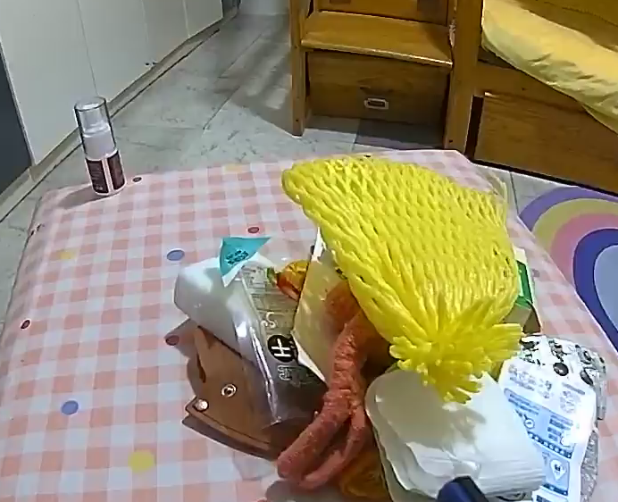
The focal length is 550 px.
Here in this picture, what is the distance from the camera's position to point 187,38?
7.096 ft

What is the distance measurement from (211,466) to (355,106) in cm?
144.4

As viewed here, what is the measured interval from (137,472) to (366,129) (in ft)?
4.713

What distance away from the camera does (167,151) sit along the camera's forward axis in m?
1.498

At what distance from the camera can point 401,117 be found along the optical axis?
159.3cm

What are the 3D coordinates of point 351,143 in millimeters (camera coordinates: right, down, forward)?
(124, -304, 1537)

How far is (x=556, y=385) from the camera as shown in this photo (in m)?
0.295

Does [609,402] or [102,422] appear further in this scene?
[609,402]

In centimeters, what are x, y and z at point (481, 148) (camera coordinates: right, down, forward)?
(47.8, -28.9, 145.1)

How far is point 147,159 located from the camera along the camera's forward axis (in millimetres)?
1461

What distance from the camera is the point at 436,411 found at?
0.832 feet

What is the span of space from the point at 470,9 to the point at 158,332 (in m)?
1.214

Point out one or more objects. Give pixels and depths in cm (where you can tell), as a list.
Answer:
- printed white packet [554,435]: 27.5 cm
- yellow foam net [411,256]
- small spray bottle [100,149]: 49.2 cm

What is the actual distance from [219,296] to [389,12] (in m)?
1.533

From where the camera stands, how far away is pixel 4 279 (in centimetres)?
106.1

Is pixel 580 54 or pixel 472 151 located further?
pixel 472 151

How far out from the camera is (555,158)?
1.402 meters

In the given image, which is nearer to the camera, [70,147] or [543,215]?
[543,215]
